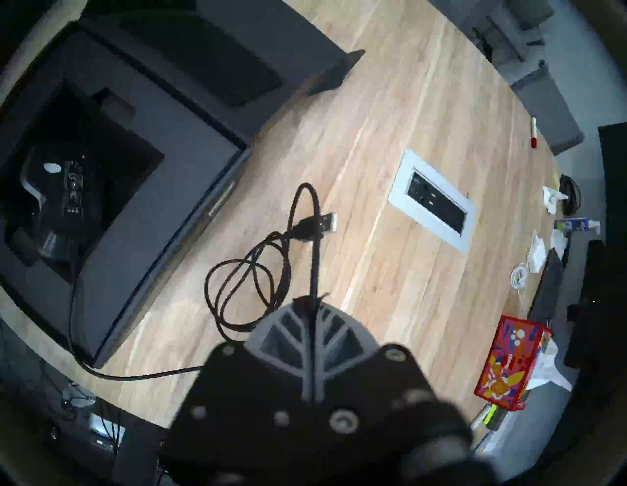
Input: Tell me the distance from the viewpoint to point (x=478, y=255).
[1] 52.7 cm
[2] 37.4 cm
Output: [1]
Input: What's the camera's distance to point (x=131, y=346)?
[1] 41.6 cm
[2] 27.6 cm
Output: [2]
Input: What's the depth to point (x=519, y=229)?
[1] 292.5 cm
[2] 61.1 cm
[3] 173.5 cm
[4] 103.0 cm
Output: [2]
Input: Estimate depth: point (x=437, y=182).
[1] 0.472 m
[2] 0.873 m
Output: [1]
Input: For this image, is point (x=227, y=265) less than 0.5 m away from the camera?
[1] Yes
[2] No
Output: [1]
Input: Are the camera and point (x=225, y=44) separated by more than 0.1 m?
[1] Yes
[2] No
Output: [1]
